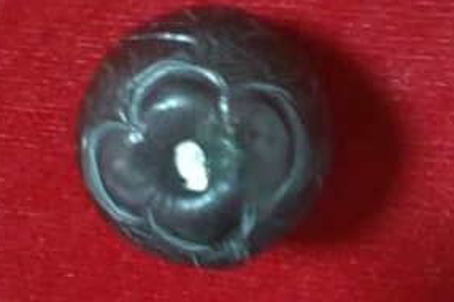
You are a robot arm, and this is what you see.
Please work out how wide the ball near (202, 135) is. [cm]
Looks like 5.6 cm.
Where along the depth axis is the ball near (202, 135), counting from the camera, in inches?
It's 8.1 in away.
